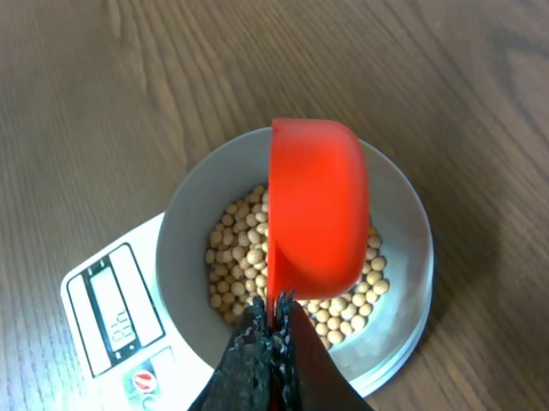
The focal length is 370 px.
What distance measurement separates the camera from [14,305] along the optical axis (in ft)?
0.86

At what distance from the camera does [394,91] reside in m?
0.27

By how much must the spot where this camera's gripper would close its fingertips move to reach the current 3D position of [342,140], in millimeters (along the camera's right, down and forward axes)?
(25, -55, 22)

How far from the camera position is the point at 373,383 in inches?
7.39

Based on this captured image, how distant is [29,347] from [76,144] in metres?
0.16

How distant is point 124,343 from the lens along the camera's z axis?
22.3 cm

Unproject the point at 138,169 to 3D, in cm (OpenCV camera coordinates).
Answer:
(-10.6, -2.8, 28.6)

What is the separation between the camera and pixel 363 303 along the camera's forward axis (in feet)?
0.60

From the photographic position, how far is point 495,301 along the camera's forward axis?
0.22 metres

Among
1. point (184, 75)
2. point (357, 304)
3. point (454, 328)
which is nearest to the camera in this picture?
point (357, 304)

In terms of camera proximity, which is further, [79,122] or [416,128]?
[79,122]

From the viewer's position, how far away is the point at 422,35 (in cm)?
28.7

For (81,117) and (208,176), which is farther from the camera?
(81,117)

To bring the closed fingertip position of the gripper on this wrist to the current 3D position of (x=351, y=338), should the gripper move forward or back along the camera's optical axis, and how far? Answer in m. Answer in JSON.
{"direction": "forward", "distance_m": 0.085}

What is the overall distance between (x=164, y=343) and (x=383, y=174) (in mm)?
156

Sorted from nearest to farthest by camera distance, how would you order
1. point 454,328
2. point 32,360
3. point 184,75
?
point 454,328 < point 32,360 < point 184,75

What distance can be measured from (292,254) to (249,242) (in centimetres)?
9.3

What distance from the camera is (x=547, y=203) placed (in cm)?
23.1

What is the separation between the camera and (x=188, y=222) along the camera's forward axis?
0.19m

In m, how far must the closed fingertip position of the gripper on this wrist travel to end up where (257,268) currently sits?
0.10

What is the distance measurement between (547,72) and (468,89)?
53 mm

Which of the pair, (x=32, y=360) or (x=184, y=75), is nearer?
(x=32, y=360)

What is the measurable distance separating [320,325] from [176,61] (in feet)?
0.83

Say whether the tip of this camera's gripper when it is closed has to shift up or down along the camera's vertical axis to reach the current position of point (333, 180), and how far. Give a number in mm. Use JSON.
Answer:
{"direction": "up", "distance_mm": 41}

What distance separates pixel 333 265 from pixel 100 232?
0.730ft

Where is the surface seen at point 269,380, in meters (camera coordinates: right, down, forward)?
(-0.001, 0.031, 0.065)

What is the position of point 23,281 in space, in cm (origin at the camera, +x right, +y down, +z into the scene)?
(-18.8, 5.7, 26.9)
